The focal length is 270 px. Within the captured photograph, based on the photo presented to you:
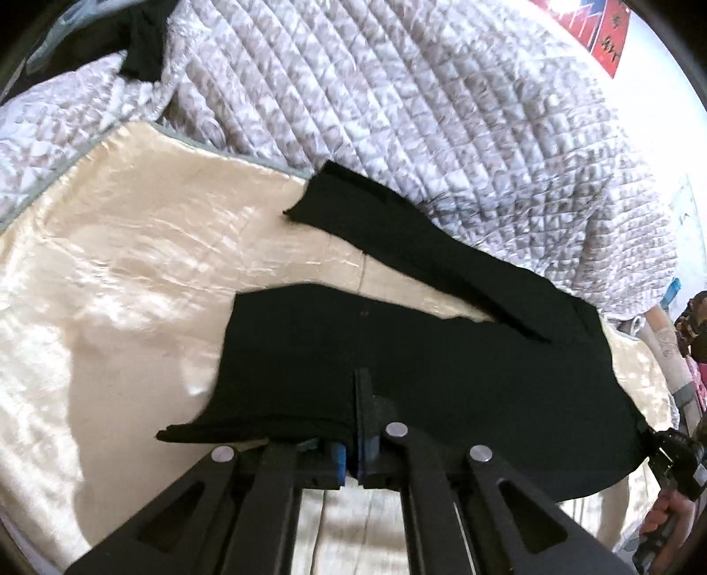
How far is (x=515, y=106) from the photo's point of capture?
26.4 centimetres

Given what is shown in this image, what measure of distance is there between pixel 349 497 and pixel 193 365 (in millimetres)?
125

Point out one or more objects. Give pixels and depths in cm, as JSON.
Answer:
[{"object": "black soft-fabric pants", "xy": [442, 363], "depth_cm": 20.3}, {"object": "grey quilted blanket", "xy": [420, 111], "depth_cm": 31.7}, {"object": "cream satin bed cover", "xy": [133, 274], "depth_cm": 16.7}]

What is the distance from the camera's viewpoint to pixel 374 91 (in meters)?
0.305

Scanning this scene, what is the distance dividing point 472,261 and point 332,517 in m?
0.292

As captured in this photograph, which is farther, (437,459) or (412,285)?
(412,285)

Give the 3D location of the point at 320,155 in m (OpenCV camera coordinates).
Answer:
(-0.042, -0.210, 0.348)

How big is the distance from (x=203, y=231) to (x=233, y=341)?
0.123 metres

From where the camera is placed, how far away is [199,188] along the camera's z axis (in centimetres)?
25.4

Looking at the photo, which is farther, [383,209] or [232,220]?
[383,209]

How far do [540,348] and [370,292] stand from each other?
20.9cm

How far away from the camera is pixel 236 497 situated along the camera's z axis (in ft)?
0.190

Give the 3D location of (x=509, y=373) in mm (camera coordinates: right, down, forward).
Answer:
(147, 65, 213)

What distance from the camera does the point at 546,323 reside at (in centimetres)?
27.8

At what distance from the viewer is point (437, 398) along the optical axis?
0.588 feet

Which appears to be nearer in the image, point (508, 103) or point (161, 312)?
point (161, 312)

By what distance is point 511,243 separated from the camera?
1.439ft

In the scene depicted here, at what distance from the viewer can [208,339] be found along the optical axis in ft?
0.544
